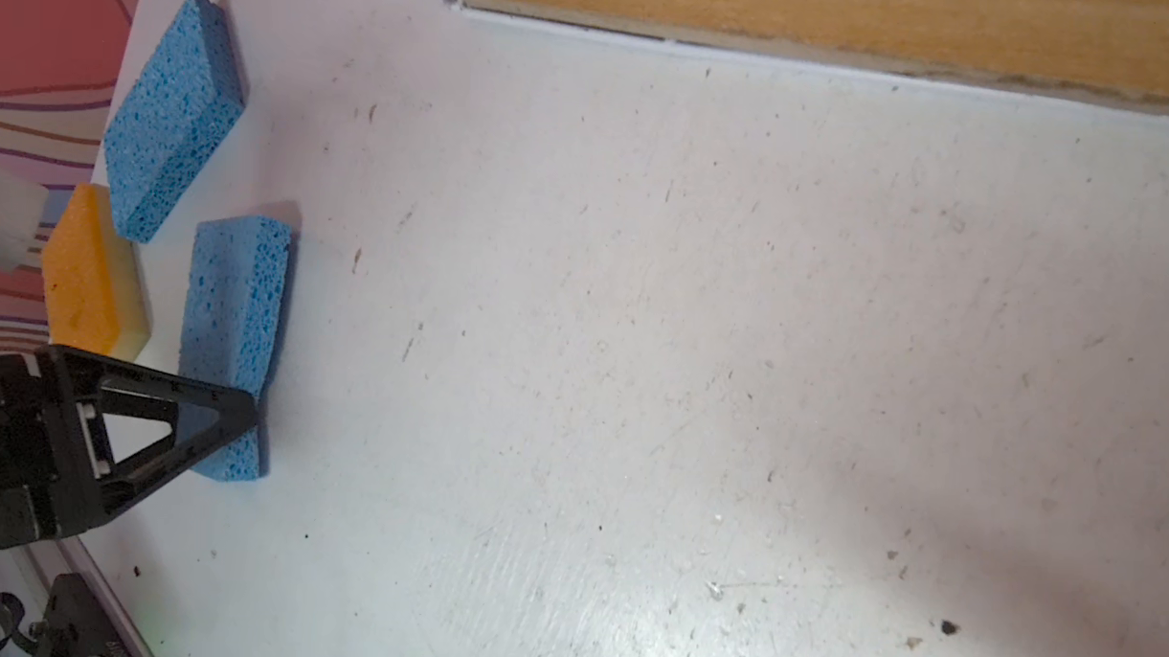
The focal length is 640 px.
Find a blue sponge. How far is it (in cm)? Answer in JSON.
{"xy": [182, 105], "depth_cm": 35.6}
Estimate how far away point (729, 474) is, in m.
0.190
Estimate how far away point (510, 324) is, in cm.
23.9
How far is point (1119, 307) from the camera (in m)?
0.146
